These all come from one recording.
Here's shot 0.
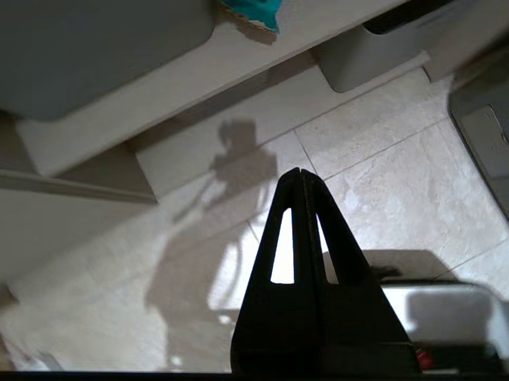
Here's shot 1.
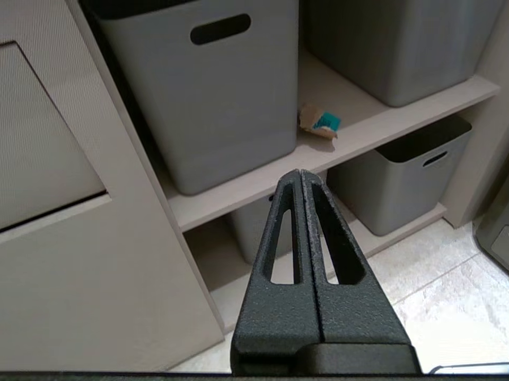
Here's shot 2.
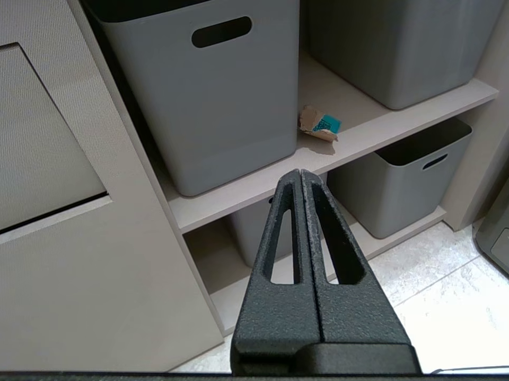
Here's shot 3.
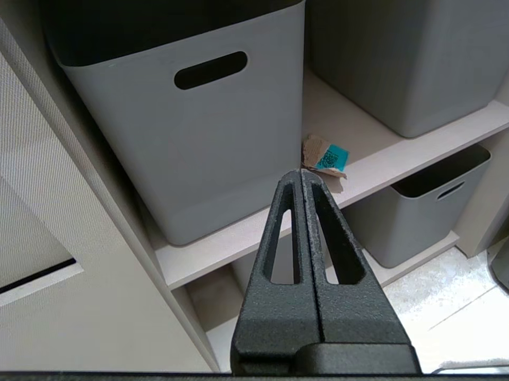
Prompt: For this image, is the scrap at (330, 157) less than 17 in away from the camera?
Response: no

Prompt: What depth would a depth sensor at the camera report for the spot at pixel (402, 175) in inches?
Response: 23.7

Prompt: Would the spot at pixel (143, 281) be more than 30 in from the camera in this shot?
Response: no

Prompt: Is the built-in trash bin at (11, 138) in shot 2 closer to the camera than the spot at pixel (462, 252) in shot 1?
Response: yes

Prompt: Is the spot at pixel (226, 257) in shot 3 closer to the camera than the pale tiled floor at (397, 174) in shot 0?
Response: yes

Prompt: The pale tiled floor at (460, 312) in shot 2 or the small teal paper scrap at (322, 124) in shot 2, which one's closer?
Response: small teal paper scrap

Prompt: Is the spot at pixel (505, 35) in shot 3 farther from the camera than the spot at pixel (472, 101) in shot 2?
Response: no

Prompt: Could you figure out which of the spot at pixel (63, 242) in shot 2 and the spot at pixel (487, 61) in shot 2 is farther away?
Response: spot at pixel (487, 61) in shot 2

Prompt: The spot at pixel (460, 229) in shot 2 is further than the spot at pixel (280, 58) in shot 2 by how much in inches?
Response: 20.0

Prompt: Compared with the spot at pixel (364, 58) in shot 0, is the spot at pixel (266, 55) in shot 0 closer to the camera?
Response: yes

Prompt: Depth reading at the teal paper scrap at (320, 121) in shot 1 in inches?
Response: 27.3

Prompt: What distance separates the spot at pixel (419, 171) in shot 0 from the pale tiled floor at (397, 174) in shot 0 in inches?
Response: 2.3

